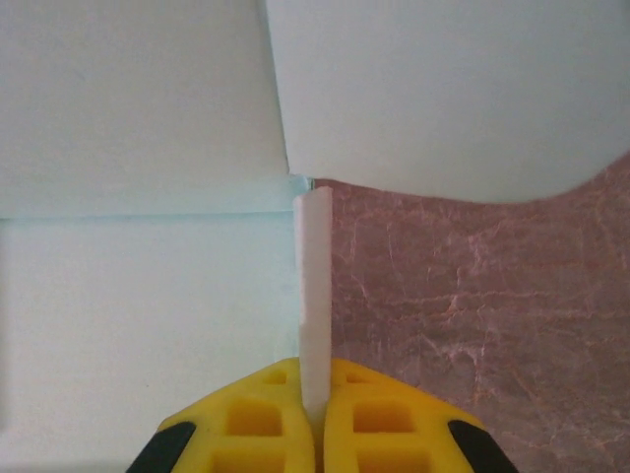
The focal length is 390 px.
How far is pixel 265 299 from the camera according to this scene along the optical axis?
128 mm

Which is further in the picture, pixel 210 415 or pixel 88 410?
pixel 88 410

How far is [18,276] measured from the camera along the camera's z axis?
12.0 centimetres

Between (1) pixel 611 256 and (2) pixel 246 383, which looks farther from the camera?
(1) pixel 611 256

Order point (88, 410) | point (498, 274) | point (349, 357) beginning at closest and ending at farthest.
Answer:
point (88, 410) → point (349, 357) → point (498, 274)

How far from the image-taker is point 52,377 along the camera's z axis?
0.113 metres

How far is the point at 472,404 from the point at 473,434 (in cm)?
16.4

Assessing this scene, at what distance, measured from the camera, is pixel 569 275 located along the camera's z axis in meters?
0.236

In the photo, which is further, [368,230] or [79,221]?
[368,230]

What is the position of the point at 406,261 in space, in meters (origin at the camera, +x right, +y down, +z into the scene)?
(0.055, 0.018, 0.244)

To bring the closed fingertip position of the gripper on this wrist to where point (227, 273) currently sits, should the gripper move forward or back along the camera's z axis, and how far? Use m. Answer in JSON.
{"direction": "forward", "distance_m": 0.036}

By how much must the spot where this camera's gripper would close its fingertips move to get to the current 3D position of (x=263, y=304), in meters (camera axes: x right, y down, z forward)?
(-0.019, -0.012, 0.034)

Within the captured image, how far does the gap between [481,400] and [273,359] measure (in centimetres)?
13.8

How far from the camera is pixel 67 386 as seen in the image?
0.113 meters

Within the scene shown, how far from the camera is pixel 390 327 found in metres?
0.223

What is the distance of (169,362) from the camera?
0.390ft

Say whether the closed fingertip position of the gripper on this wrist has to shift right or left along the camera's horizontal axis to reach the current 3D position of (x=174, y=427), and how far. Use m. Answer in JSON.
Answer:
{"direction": "left", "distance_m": 0.024}

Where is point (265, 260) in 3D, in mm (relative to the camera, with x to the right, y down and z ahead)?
(-18, 9, 130)

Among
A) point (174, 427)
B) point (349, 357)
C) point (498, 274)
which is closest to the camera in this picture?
point (174, 427)

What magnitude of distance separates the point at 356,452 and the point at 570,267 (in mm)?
237

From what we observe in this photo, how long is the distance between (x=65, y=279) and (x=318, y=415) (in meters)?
0.098

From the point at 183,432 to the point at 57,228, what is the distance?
9.6 cm

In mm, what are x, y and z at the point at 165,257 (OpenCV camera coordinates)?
(-51, 8, 128)

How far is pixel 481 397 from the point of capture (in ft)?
0.668

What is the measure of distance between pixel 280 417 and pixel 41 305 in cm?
9.4

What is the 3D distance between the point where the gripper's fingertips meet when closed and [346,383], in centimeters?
1.9

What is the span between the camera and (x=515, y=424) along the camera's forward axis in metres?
0.197
